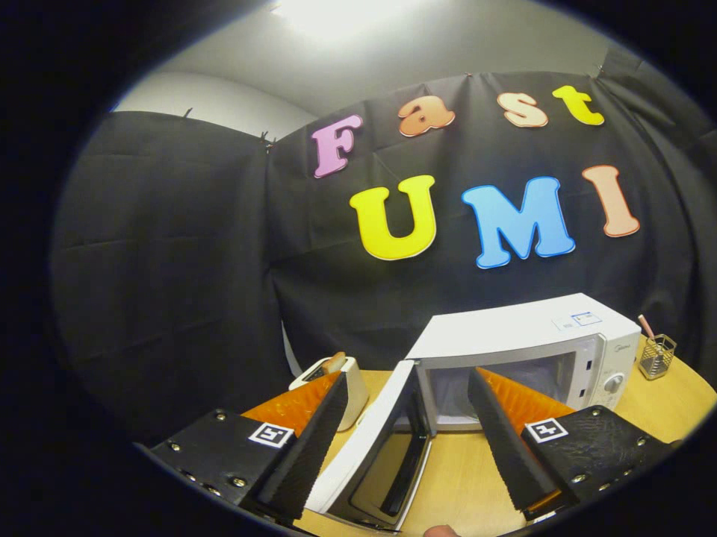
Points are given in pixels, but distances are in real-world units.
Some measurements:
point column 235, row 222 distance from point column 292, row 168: 0.41 m
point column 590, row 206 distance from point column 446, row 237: 0.52 m
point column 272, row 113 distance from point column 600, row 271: 2.10 m
